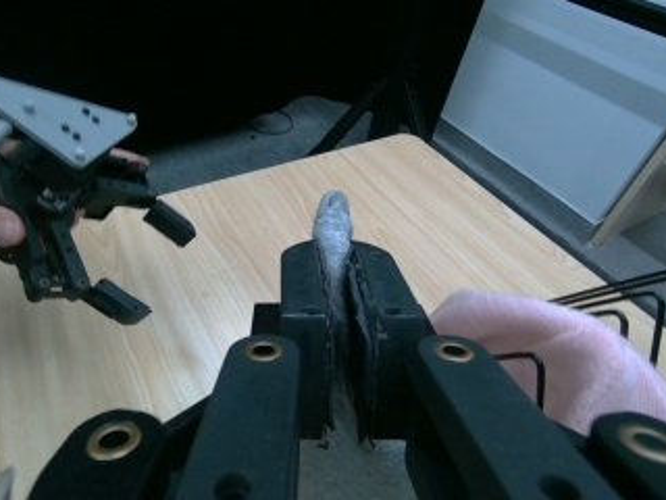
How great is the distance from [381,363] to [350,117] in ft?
5.171

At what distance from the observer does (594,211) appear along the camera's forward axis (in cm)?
147.3

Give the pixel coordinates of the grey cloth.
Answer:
[334,236]

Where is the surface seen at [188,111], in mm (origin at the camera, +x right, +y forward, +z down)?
(-482, 1469, -461)

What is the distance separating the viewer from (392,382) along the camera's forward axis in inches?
3.18

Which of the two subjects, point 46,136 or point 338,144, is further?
point 338,144

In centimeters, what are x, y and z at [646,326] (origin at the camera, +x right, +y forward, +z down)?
(31.9, 48.9, 7.8)

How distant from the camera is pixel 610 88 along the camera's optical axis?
1.318 m

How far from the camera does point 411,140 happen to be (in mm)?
691

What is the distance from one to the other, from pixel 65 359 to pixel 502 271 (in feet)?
1.460

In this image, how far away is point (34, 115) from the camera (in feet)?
0.752

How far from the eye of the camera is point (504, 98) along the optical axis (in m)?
1.601

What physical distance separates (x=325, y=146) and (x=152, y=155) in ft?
2.002

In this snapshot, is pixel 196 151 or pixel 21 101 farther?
pixel 196 151

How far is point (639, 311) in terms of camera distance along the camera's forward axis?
19.74 inches

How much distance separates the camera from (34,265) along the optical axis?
249mm

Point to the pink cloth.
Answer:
(560, 355)

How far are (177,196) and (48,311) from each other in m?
0.198

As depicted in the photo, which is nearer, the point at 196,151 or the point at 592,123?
the point at 592,123
